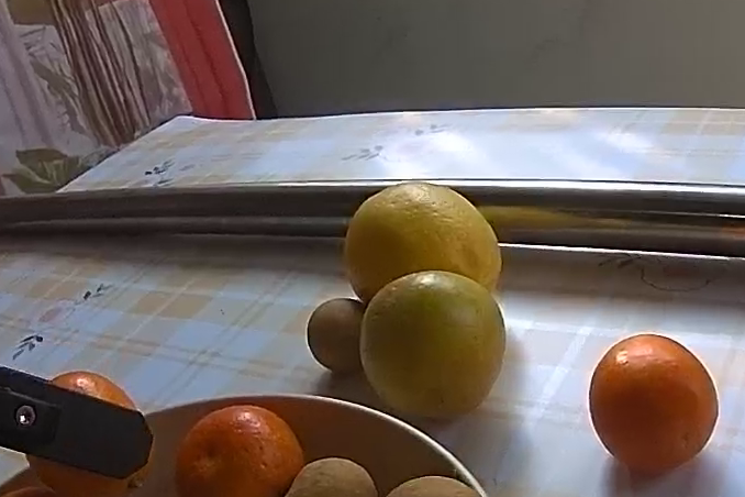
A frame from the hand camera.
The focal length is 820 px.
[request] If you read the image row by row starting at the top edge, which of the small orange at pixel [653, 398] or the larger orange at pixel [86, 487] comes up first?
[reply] The small orange
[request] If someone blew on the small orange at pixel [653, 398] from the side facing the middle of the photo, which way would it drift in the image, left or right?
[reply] Right
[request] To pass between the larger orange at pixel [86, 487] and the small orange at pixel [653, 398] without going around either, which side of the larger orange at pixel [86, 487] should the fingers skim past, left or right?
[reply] Right
